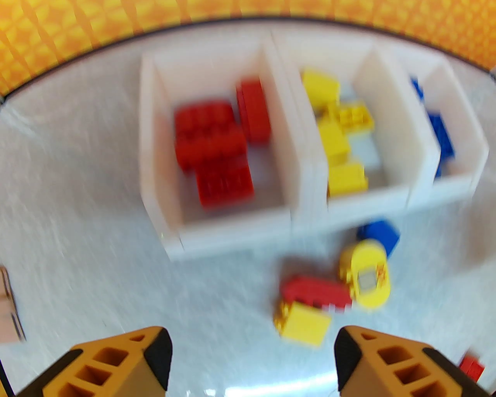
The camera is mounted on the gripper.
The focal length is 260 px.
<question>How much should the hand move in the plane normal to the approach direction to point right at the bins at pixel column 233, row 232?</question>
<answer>1 mm left / 27 mm down</answer>
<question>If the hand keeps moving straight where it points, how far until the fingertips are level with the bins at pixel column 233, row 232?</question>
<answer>Roughly 112 mm</answer>
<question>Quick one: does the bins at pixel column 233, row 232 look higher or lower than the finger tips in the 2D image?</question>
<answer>Higher</answer>
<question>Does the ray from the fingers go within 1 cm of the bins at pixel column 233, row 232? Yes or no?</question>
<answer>No</answer>
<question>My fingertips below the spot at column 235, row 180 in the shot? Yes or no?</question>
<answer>Yes</answer>
